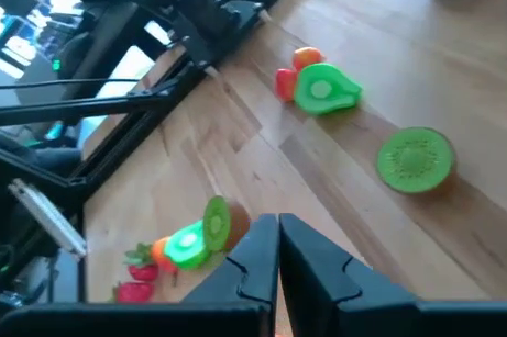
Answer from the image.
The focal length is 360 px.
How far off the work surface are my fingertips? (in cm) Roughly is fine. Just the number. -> 16
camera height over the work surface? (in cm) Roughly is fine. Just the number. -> 25
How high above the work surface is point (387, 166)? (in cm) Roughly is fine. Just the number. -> 3
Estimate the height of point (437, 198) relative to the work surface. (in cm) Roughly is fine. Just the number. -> 0
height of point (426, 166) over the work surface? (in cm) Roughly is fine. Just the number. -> 3
